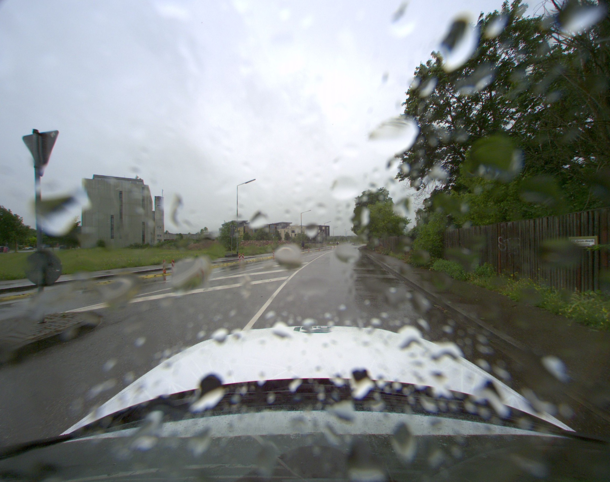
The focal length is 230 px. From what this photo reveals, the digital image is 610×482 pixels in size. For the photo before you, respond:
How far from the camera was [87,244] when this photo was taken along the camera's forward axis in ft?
247

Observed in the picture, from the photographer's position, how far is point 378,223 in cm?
3830

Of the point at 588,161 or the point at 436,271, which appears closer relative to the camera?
the point at 588,161

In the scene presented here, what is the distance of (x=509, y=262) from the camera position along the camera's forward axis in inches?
279

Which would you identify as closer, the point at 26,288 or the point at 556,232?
the point at 556,232

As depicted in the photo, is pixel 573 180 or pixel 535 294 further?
pixel 573 180

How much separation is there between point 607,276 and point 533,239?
1901 mm

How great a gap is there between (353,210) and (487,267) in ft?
176

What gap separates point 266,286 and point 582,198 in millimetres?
8603

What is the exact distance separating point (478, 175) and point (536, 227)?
7.08 m

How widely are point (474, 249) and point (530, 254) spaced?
9.37ft

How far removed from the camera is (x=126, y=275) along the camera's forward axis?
12.4 meters

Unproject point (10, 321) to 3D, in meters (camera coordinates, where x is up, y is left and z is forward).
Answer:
(-1.39, 5.16, 3.94)

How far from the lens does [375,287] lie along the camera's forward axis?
7831 mm

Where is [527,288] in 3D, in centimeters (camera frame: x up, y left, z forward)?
(-121, -544, 568)

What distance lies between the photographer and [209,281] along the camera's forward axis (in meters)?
8.87

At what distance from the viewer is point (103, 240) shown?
77.4 metres

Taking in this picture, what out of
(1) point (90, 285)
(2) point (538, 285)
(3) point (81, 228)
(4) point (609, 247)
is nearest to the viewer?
(4) point (609, 247)

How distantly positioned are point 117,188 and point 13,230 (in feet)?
116

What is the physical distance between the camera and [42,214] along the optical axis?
3940 mm

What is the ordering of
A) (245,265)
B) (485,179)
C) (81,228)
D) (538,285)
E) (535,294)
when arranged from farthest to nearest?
(81,228)
(245,265)
(485,179)
(538,285)
(535,294)

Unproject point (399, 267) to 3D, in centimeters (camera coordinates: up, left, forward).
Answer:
(-152, -489, 1242)

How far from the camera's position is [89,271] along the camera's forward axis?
1266 centimetres
